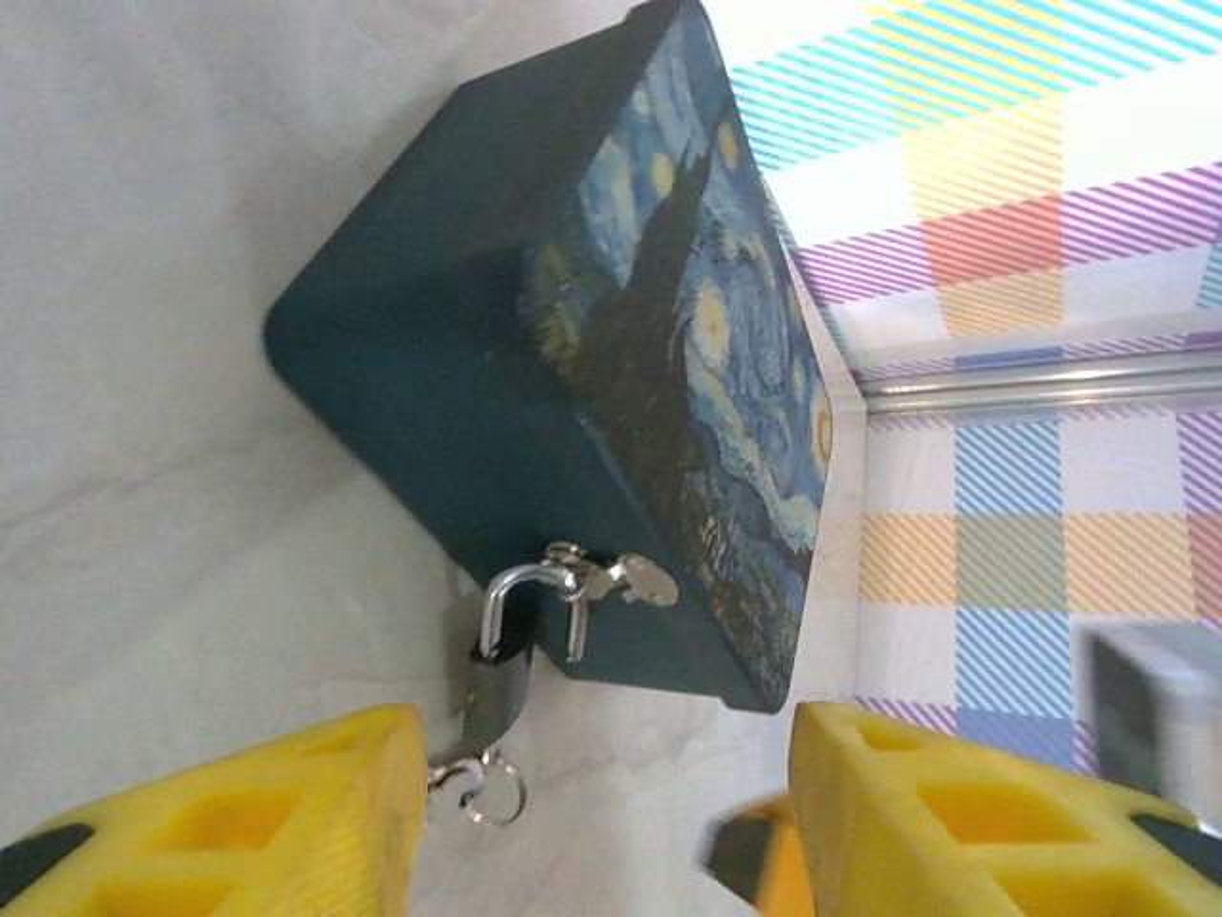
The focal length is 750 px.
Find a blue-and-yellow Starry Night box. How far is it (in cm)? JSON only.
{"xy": [548, 333], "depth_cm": 12.9}
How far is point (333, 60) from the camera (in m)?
0.18
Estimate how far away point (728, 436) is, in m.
0.20
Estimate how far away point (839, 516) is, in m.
0.61
